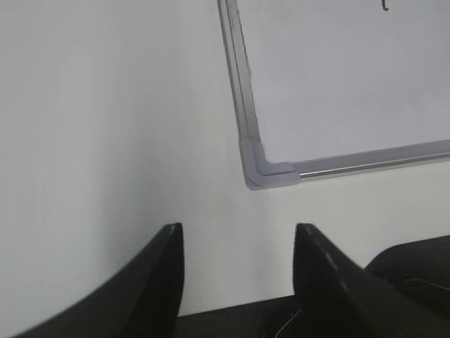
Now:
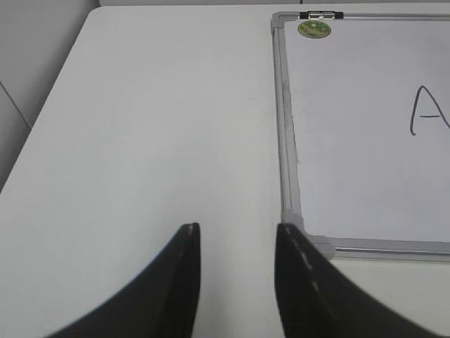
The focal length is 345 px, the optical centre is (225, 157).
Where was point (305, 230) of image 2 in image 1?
[266, 159]
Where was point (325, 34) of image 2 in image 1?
out of view
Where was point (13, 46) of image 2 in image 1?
out of view
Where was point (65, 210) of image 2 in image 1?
out of view
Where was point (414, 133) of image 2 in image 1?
[387, 8]
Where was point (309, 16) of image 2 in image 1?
out of view
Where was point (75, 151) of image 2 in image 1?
out of view
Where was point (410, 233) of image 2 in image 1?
[379, 142]
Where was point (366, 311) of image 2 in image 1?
on the gripper
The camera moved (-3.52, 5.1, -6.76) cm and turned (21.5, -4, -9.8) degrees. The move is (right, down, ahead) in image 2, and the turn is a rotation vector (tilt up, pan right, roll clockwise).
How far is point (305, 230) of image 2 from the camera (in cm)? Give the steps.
Same point in image 1: (266, 159)
Lens distortion: small
Without the rotation = (266, 159) rotated by (-21.5, 4, 9.8) degrees = (282, 306)
Parallax in y = 306 - 230 = 76 px
Pixels from centre = 306 - 157 = 149 px
Depth = (focal length · move down - pixels from centre · move ahead) / parallax = (345 · 5.1 - 149 · (-6.76)) / 76 = (1759.5 - (-1007.24)) / 76 = 2766.74 / 76 = 36.4 cm
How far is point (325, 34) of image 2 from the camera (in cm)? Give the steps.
Same point in image 1: out of view, so can't triangulate
Depth by eye ≈ 58.0 cm
